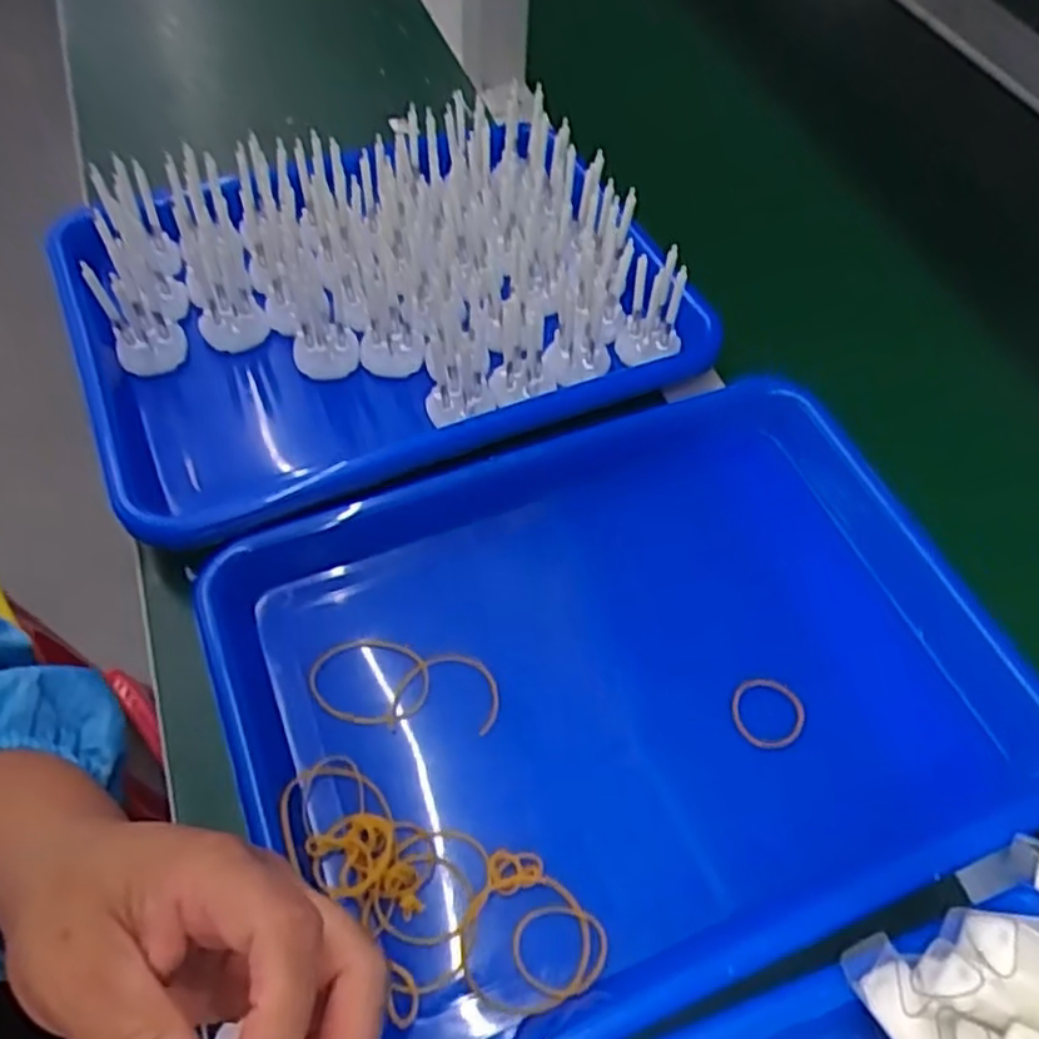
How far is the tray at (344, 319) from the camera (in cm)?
47.1
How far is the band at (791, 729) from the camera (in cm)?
38.0
